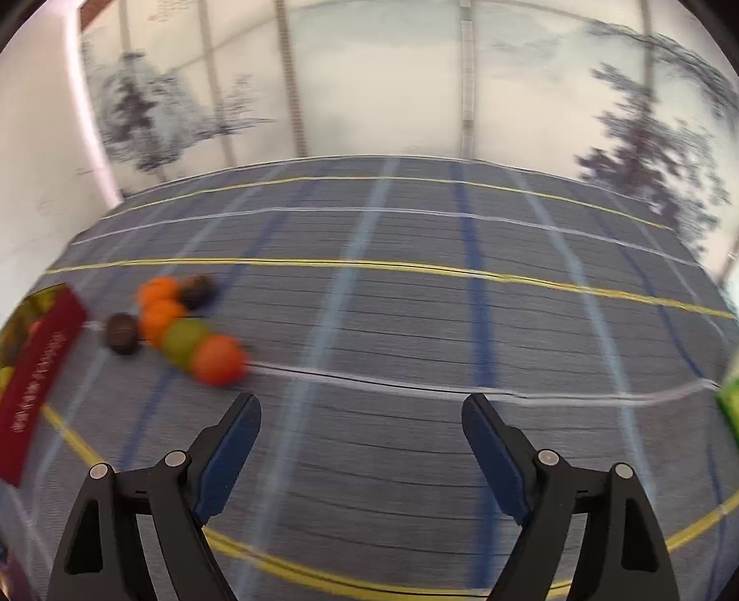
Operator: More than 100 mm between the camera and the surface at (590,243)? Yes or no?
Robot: Yes
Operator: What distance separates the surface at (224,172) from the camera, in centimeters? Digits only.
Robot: 55.0
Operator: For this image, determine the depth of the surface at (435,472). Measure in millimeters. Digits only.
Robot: 126
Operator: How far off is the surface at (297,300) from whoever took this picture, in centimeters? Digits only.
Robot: 22.6
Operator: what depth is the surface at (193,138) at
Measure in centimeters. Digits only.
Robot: 104.4
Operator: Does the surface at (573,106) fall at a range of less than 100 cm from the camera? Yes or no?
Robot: Yes
